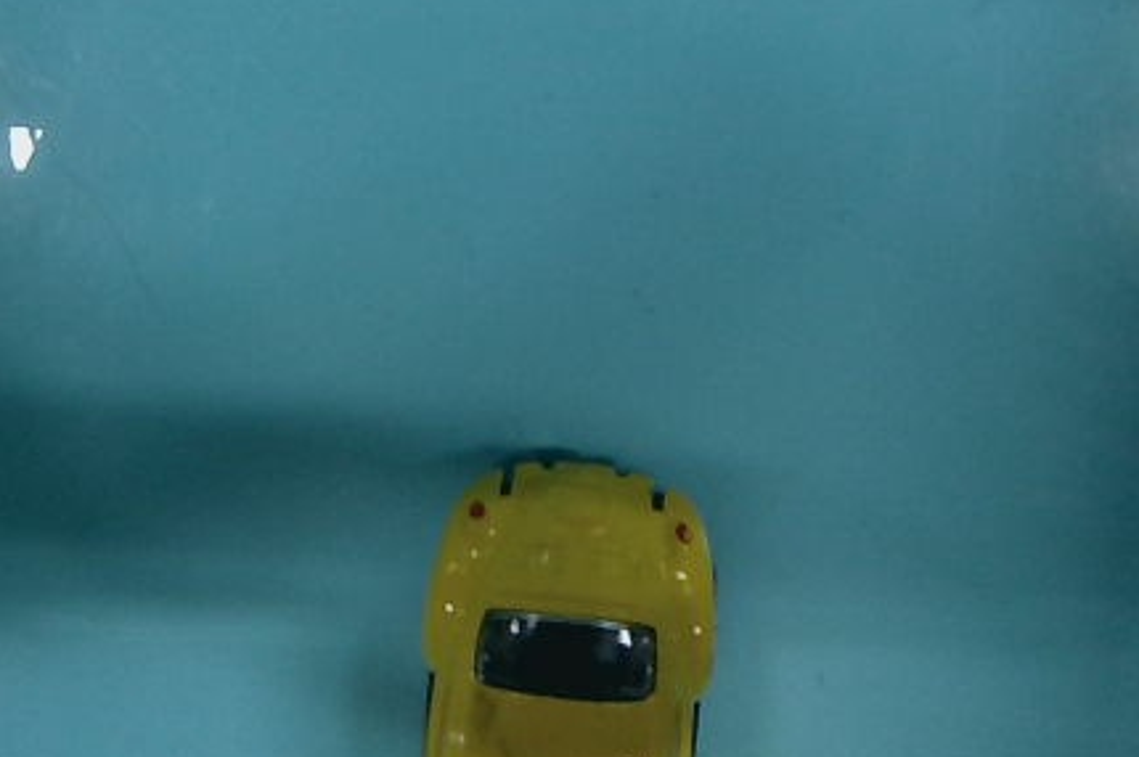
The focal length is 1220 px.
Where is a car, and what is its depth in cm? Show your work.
Position in the image: (568, 610)
Edges: (426, 655), (710, 663)
Size in pixels = sqrt((710 - 426)**2 + (663 - 655)**2) = 284 px
True size ~ 4.5 cm
Distance from the camera = focal length * true size / size in pixels = 1220 * 4.5 / 284 = 19.3 cm
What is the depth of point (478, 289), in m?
0.21
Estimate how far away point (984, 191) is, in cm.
20.6
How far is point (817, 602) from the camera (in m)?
0.22
